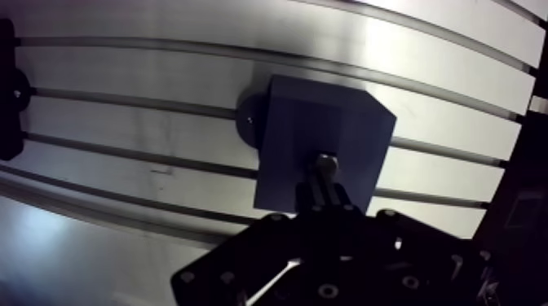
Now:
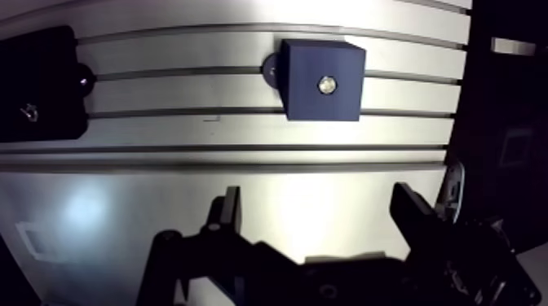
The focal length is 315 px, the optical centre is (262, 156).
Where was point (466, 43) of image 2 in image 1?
[523, 113]
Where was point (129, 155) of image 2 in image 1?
[65, 191]
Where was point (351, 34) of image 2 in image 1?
[372, 80]
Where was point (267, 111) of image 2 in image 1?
[235, 172]
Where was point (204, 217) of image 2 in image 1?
[147, 281]
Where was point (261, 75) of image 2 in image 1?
[234, 122]
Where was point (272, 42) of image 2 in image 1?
[256, 77]
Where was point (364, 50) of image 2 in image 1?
[394, 116]
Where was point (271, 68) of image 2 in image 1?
[248, 117]
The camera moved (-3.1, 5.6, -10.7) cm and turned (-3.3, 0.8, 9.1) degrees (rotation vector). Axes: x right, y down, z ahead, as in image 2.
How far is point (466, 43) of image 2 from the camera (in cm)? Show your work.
In image 1: (523, 113)
Lens distortion: too large to triangulate
Estimated depth: about 33.3 cm
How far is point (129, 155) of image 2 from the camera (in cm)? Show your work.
In image 1: (65, 191)
Lens distortion: too large to triangulate
Estimated depth: about 39.6 cm
